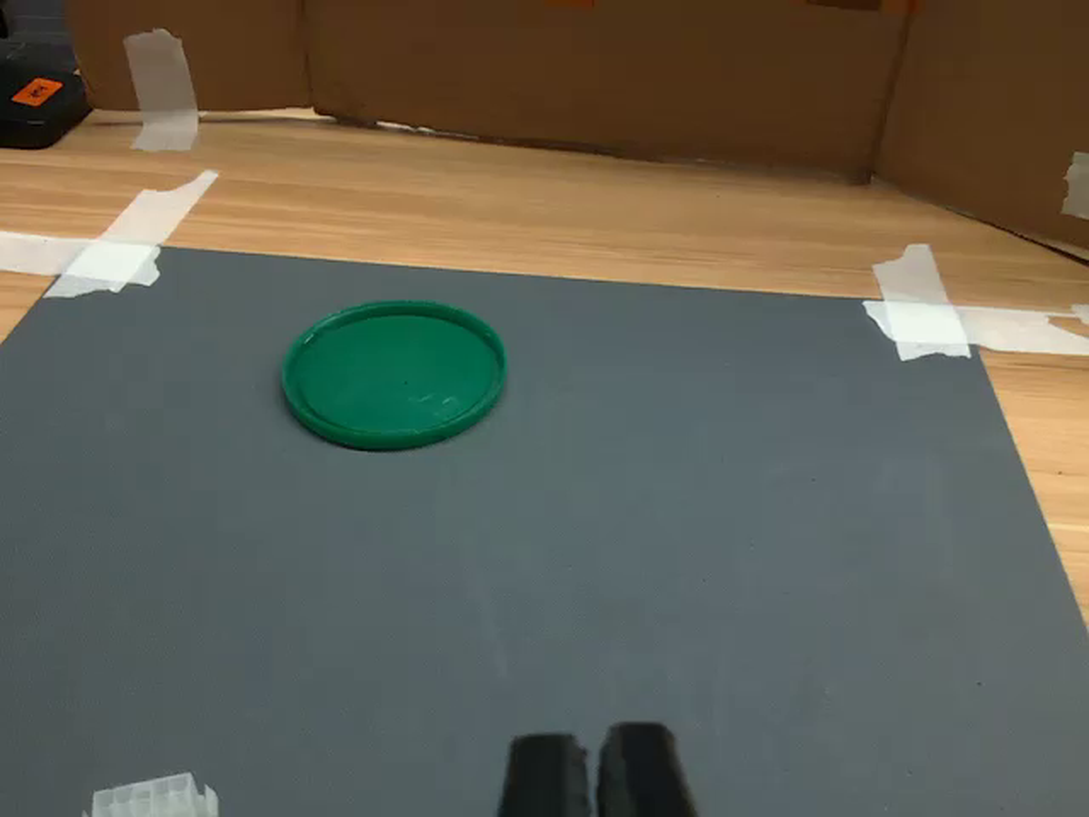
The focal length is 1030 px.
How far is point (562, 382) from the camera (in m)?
0.418
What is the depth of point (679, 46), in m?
0.533
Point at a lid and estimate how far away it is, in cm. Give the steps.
Pixel: (393, 373)
Edge pixels: (281, 375), (506, 375)
Size in the image = 506 - 281 = 225 px
Physical size ≈ 8.7 cm
Distance from the camera = focal length × physical size / size in the image = 1030 × 8.7 / 225 = 39.8 cm
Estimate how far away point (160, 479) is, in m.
0.368
